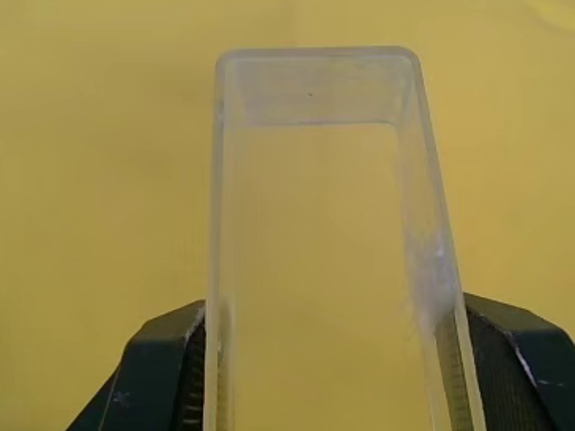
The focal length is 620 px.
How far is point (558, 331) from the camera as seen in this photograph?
7.5cm

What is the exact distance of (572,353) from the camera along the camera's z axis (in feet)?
0.233

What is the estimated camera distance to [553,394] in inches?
2.59

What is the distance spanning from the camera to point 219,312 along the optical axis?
9.3 centimetres

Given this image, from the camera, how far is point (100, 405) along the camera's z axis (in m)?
0.065

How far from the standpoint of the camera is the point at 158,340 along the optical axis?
74 mm

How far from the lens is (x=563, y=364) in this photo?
0.069 meters

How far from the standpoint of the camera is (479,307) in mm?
86

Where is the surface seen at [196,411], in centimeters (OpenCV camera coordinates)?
(-1.1, 2.3, 7.1)

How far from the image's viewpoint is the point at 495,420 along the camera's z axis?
0.245 ft
